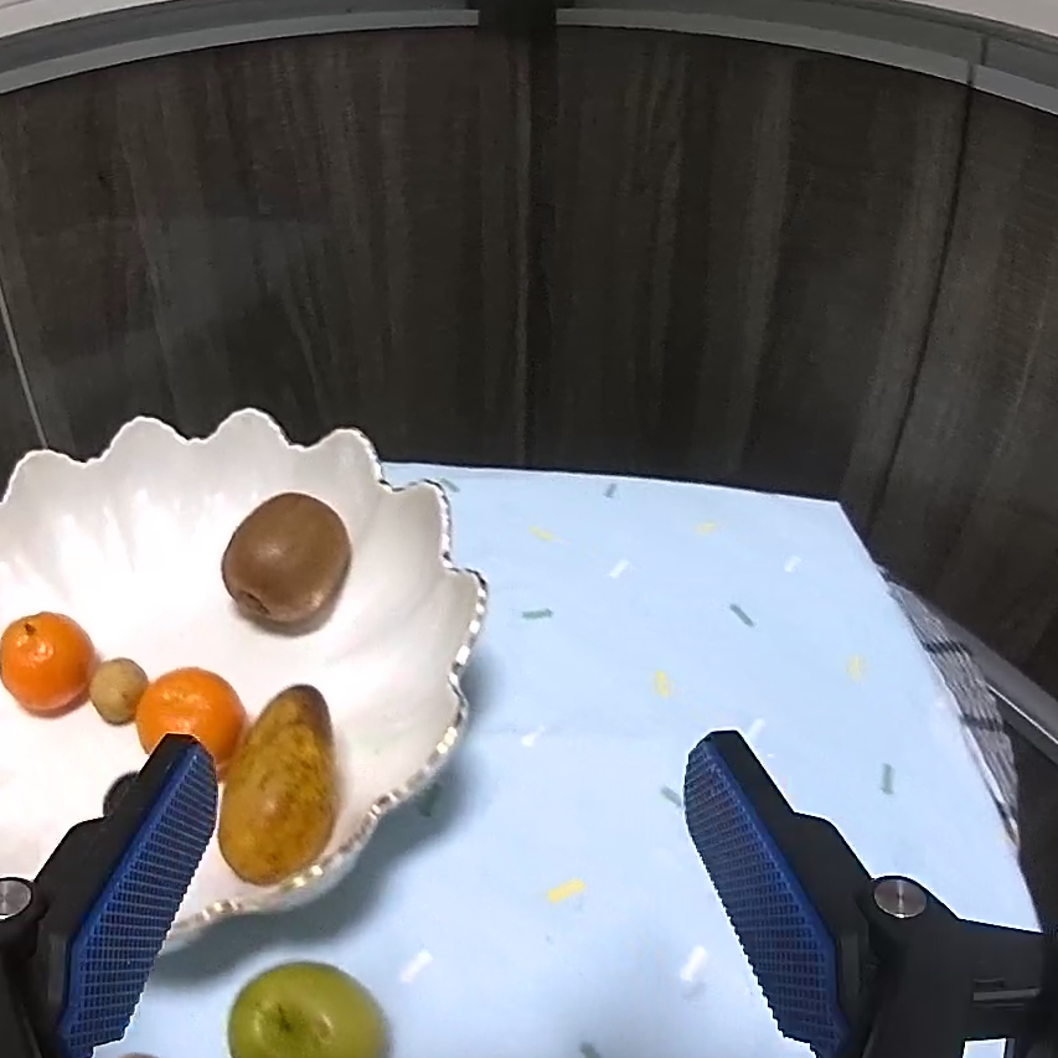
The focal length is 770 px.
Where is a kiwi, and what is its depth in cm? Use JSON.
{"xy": [285, 561], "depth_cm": 33.1}
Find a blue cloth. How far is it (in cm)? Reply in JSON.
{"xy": [687, 626], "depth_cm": 35.5}
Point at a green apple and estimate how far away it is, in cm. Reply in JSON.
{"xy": [306, 1033], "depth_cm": 18.1}
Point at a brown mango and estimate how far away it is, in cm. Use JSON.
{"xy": [277, 783], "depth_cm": 23.6}
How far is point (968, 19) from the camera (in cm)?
24.3
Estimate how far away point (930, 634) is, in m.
0.343
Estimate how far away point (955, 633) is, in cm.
39.8
